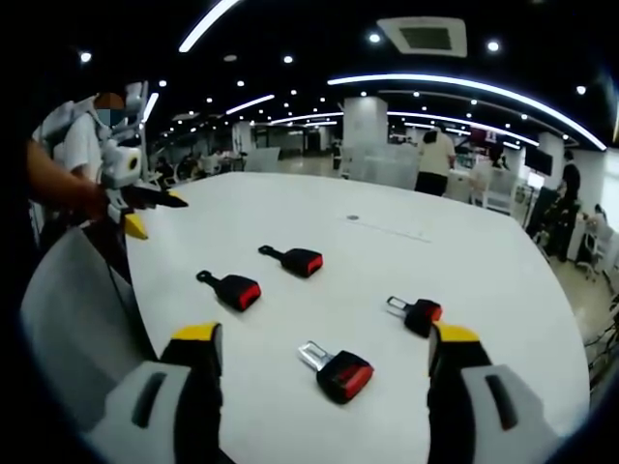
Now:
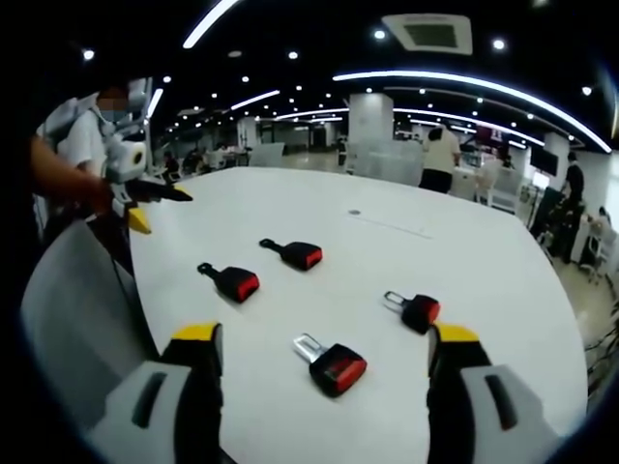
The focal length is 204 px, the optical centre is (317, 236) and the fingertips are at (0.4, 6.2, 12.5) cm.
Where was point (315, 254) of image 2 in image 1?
[316, 261]
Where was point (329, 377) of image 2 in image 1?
[337, 384]
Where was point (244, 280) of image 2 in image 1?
[245, 289]
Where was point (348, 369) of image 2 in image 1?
[356, 376]
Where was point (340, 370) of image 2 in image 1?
[348, 377]
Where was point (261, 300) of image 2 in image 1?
[263, 308]
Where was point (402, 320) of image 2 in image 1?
[405, 325]
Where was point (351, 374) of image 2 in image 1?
[359, 381]
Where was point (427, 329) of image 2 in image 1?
[429, 332]
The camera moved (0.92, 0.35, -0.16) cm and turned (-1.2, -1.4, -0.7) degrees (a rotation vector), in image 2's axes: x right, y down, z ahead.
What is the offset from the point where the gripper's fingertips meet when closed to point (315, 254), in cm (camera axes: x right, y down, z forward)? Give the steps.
Match in image 1: (316, 261)
Lens distortion: small
Corrected for the turn = (316, 261) rotated by (1.2, 1.4, 0.7) degrees = (321, 257)
Disparity in x = 321 - 315 = 6 px, too small to triangulate
Depth ≈ 37.3 cm
Right of the camera = (x - centre x) · depth / focal length = (315 - 317) · 37.3 / 204 = -0.4 cm
Down from the camera = (y - centre y) · depth / focal length = (254 - 236) · 37.3 / 204 = 3.3 cm
From the fingertips = (right, down, depth) - fingertips = (-0.4, 3.3, 37.3) - (0.4, 6.2, 12.5) = (-0.8, -2.9, 24.8) cm
Would closing now pinch that exact spot? no
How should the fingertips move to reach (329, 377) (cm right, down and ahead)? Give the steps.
Match in image 1: (337, 384)
Lens distortion: noticeable, but triangulation still works here
Corrected for the turn = (337, 384) rotated by (1.2, 1.4, 0.7) degrees = (340, 378)
Disparity in x = 340 - 329 = 11 px
Pixels from centre = 340 - 317 = 23 px
Depth = (focal length · move right - pixels from centre · move ahead) / disparity = (204 · 0.92 - 23 · (-0.16)) / 11 = (187.68 - (-3.68)) / 11 = 191.36 / 11 = 17.4 cm
Right of the camera ≈ 1.3 cm
Down from the camera ≈ 14.7 cm
From the fingertips = (right, down, depth) - fingertips = (1.3, 14.7, 17.4) - (0.4, 6.2, 12.5) = (0.9, 8.5, 4.9) cm
Would closing now pinch that exact spot? no
